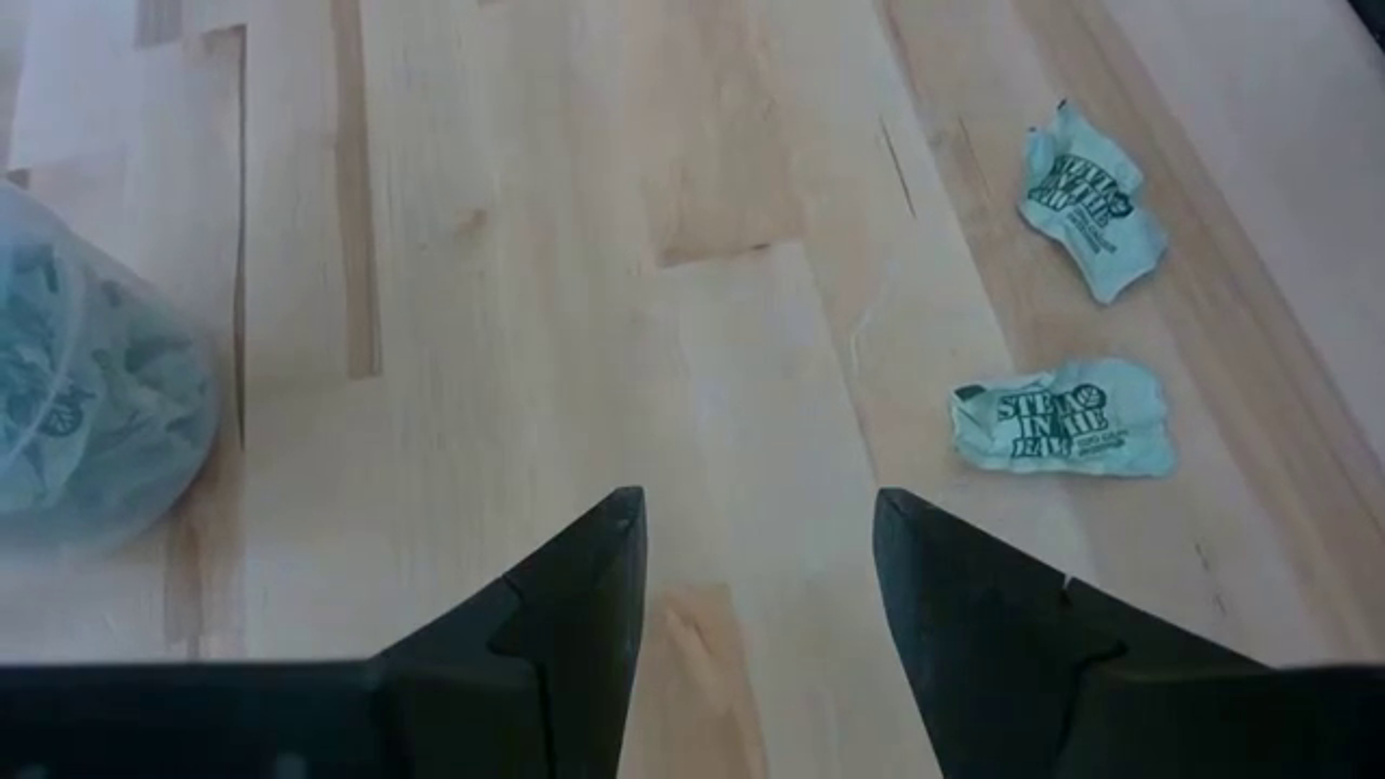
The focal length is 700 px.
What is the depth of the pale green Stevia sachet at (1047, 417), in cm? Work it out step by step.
Real span ≈ 5.5 cm
Opposite edges: (953, 417), (1165, 417)
Apparent span = 1165 − 953 = 212 px
Distance = focal length × real span / apparent span = 700 × 5.5 / 212 = 18.2 cm
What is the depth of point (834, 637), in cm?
17.3
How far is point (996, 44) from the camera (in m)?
0.225
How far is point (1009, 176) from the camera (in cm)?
20.9
